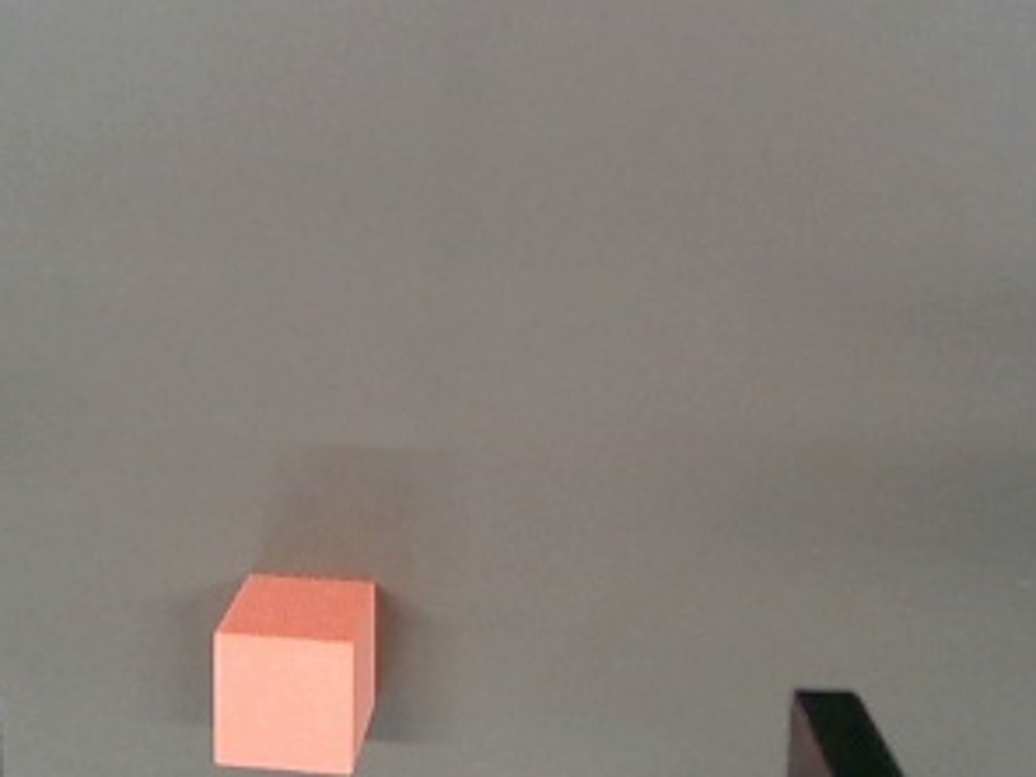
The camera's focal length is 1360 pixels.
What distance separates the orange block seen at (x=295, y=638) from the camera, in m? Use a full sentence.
The camera sees the orange block seen at (x=295, y=638) at a depth of 0.578 metres.
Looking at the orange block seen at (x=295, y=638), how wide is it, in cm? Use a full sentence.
Side to side, the width of the orange block seen at (x=295, y=638) is about 6.8 centimetres.
